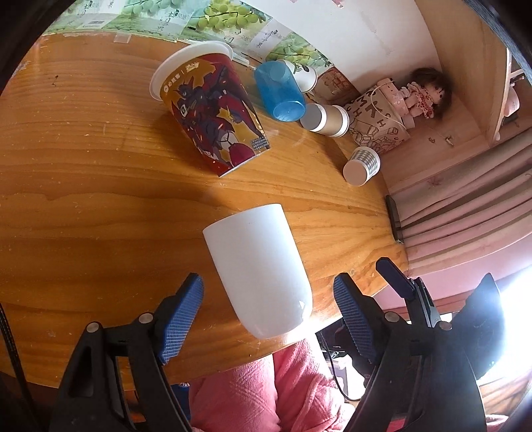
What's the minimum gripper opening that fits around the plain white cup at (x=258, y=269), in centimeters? I'd say 5.8 centimeters.
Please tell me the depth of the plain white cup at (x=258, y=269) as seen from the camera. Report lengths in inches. That's 4.9 inches.
